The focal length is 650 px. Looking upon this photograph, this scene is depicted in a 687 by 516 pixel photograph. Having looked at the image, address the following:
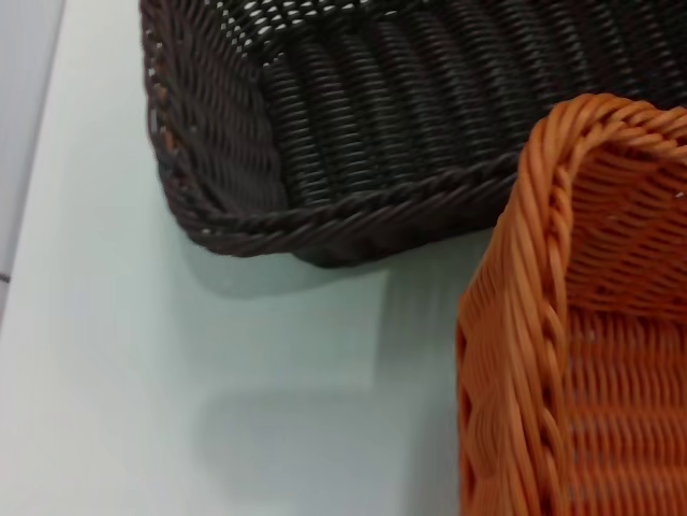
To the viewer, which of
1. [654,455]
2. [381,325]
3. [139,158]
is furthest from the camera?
[139,158]

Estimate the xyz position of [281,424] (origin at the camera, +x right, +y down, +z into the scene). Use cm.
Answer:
(-2.8, 8.4, 33.8)

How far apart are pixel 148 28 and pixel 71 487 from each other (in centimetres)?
24.2

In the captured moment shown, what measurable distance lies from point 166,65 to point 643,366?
0.828 ft

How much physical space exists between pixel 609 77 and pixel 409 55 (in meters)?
0.108

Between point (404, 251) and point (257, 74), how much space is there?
0.142 meters

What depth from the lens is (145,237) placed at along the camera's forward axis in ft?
1.285

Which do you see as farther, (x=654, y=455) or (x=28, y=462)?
(x=28, y=462)

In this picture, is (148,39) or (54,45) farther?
(54,45)

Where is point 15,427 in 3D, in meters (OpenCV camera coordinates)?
(-0.182, 0.094, 0.375)

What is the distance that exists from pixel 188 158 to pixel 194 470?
0.164 metres

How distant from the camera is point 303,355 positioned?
346 mm

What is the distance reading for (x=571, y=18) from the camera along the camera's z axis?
1.182 feet

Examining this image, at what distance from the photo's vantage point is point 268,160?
36.1 cm

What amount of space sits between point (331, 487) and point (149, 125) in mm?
191

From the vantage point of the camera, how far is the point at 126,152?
413mm

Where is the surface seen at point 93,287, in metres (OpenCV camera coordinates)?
(-0.143, 0.016, 0.390)

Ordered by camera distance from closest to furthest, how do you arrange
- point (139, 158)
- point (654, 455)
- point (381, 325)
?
point (654, 455), point (381, 325), point (139, 158)

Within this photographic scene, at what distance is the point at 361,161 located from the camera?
363 millimetres

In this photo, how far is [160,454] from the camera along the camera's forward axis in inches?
13.74

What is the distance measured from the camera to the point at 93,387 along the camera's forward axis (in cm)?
37.0

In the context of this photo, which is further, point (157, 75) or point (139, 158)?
point (139, 158)

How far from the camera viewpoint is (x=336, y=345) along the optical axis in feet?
1.125
